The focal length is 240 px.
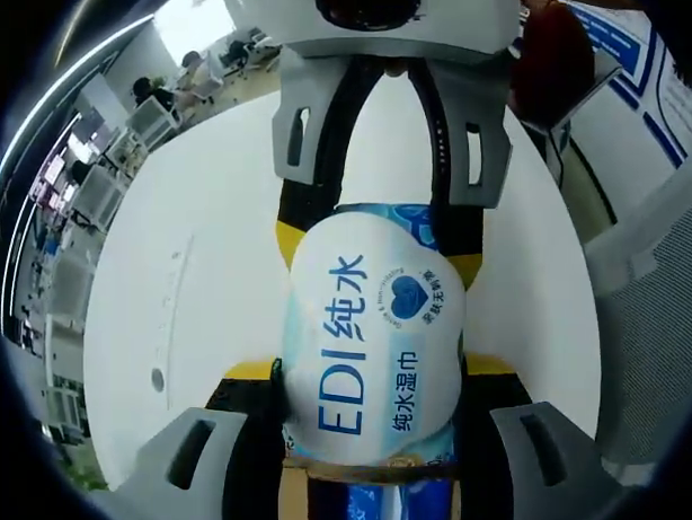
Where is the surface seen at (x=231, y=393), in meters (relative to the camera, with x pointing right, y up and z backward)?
(-0.042, -0.048, -0.070)

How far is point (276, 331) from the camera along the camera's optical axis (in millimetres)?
244

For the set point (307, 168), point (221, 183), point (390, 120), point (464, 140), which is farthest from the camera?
point (221, 183)

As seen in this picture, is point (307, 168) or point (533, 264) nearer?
point (307, 168)

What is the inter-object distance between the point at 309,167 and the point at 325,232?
0.03 metres

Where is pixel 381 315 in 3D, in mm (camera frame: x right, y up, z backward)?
(13, -21, -87)

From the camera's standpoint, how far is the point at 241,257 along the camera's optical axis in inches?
11.65

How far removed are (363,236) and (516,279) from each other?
0.658ft

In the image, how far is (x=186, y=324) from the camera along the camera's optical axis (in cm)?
27.8

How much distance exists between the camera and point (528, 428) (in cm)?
4.2

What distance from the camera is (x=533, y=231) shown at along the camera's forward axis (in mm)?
215

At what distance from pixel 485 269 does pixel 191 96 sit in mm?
3352

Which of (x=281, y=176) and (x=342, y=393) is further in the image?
(x=281, y=176)

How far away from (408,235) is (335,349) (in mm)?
54

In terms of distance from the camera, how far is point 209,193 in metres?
0.38

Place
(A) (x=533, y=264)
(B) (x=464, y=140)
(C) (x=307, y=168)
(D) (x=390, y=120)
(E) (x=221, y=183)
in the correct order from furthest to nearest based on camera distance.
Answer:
(E) (x=221, y=183)
(D) (x=390, y=120)
(A) (x=533, y=264)
(C) (x=307, y=168)
(B) (x=464, y=140)

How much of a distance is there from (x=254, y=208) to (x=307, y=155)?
0.861 ft

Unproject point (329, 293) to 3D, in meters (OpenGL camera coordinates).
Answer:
(-0.007, -0.013, -0.094)

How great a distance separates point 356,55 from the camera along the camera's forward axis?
0.07 metres

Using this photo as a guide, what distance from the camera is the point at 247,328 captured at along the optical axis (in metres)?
0.25

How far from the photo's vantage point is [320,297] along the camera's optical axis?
0.10m

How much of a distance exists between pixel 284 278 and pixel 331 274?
0.18 m

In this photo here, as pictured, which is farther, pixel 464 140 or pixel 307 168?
pixel 307 168
